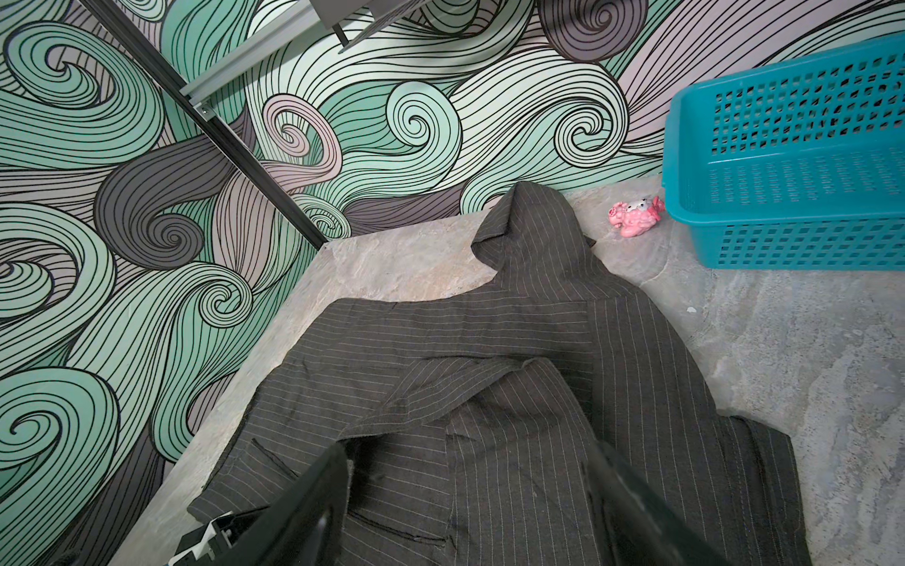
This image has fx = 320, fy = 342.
The axial distance from the jaws to the striped shirt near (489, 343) is twenty-nine centimetres.
The separation between the fingertips and the small pink toy measures forty-three centimetres.
To center on the striped shirt, the arm must translate right.
